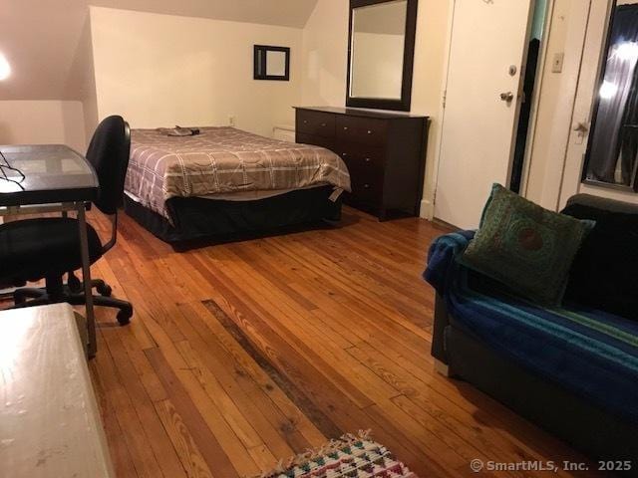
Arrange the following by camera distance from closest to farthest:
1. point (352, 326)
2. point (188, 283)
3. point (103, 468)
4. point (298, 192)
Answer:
point (103, 468) → point (352, 326) → point (188, 283) → point (298, 192)

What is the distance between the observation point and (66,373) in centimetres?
70

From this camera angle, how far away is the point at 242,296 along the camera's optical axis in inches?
113

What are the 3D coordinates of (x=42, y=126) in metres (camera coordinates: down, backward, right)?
(-1.32, -5.95, -3.25)

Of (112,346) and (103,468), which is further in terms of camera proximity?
(112,346)

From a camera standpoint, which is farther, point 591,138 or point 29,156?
point 591,138

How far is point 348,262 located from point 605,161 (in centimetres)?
167

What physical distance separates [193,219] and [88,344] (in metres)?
1.52

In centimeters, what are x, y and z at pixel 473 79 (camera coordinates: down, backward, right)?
(-122, -388, 118)

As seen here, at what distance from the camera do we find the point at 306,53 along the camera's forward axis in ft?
20.5

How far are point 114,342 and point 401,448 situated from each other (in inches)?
54.3

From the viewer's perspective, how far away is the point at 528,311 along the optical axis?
177cm

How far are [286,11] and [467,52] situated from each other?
8.86ft

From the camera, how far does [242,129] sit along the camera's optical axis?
20.2ft

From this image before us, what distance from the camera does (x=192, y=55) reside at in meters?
5.64

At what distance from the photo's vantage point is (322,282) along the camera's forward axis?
3104 millimetres

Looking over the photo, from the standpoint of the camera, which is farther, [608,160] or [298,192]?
[298,192]

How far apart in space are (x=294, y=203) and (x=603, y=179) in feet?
6.98

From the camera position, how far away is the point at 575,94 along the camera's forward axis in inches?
120

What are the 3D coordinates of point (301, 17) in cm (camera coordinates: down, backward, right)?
(-263, -601, -21)

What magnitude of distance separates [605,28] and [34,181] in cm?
297

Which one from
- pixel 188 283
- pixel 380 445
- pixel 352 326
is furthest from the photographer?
pixel 188 283

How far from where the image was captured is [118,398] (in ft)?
6.28
